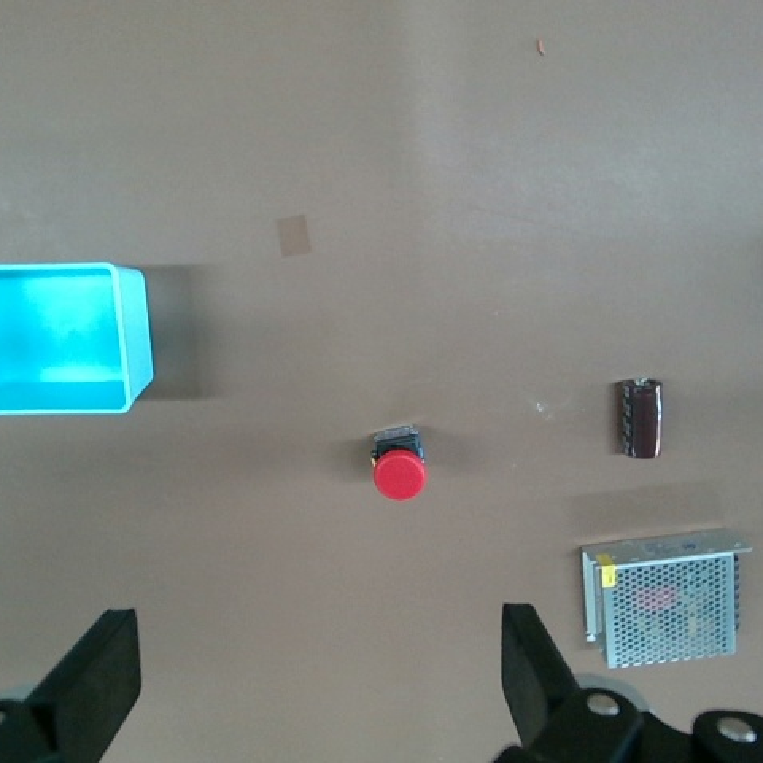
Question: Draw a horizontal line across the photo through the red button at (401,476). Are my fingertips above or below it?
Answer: Below

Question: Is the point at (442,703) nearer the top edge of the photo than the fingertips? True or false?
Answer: False

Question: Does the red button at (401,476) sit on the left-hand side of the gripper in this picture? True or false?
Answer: False

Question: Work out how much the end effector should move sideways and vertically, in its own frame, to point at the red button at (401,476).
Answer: Right 38 mm, down 27 mm

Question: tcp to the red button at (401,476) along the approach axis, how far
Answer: 288 mm

